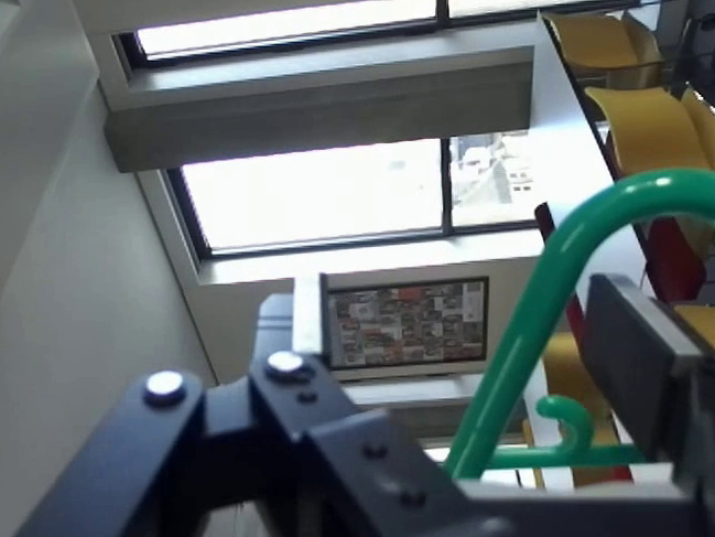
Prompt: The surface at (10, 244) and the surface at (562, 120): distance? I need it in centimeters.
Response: 210.2

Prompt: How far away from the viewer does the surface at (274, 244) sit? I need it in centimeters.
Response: 478.3

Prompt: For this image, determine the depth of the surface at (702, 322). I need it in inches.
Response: 74.7

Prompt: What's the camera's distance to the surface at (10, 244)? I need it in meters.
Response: 1.847

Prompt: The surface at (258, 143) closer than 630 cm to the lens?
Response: Yes

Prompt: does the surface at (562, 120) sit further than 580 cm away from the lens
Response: No

